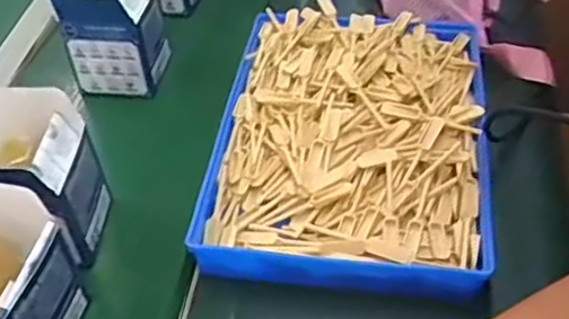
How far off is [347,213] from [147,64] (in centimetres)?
27.0

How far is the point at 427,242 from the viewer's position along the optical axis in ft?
1.76

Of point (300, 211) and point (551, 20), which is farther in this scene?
point (551, 20)

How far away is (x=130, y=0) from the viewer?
2.336ft

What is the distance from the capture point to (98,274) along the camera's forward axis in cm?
58.9

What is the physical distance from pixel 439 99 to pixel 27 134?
35.8cm

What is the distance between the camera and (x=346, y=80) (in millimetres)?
641

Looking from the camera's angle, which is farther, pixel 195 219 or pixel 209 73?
pixel 209 73

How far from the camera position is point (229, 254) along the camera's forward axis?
0.52m

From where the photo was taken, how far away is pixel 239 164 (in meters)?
0.60

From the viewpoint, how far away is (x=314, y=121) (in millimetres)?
629

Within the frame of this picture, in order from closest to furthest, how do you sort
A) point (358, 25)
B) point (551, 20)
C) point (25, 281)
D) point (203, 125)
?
1. point (25, 281)
2. point (358, 25)
3. point (203, 125)
4. point (551, 20)

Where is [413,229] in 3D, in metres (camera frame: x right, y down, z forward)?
(0.103, 0.056, 0.545)

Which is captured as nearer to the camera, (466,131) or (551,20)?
(466,131)

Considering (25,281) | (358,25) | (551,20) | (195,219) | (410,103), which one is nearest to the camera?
(25,281)

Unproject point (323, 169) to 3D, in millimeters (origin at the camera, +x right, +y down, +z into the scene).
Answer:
(34, 9, 591)

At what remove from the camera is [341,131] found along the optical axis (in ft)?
2.01

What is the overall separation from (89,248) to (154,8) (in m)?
0.28

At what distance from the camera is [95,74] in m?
0.71

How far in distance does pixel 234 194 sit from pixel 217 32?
327mm

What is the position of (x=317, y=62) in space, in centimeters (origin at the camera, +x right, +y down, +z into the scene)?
(3.3, -9.5, 67.3)

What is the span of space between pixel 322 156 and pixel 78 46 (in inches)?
10.66

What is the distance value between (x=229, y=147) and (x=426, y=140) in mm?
172
